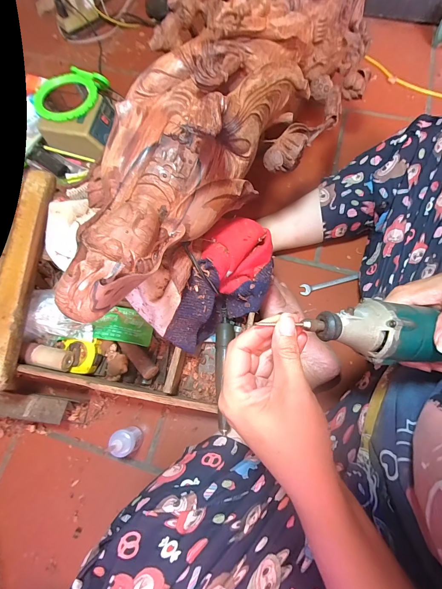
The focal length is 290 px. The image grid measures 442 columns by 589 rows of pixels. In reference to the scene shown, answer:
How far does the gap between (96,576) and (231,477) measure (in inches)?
6.06

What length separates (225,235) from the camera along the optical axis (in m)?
0.373

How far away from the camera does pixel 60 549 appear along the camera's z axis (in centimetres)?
40.9

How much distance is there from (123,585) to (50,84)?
31.95 inches

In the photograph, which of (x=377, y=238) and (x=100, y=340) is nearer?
(x=100, y=340)

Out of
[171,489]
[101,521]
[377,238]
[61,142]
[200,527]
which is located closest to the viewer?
[200,527]

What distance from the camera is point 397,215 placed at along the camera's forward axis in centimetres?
44.2

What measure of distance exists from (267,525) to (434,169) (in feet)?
1.691

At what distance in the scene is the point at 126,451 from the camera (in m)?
0.417

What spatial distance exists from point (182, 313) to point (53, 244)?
209 mm

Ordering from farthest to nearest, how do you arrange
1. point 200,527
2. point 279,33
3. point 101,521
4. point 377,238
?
point 377,238
point 101,521
point 279,33
point 200,527

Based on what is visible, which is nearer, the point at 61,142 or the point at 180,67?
the point at 180,67

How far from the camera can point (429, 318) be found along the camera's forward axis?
245 millimetres

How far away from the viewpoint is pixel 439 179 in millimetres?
416

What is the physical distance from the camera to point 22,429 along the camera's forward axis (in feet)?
1.508

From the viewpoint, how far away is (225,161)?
1.031 feet

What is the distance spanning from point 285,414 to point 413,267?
0.329 meters

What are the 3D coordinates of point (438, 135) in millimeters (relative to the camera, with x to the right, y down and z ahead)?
(330, -240, 434)

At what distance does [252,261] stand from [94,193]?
0.211 m

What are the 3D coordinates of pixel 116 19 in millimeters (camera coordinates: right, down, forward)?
(-261, -691, 718)

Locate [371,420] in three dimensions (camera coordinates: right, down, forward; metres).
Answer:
(0.175, 0.146, 0.331)

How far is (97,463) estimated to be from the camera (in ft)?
1.464

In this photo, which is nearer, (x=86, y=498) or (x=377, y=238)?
(x=86, y=498)
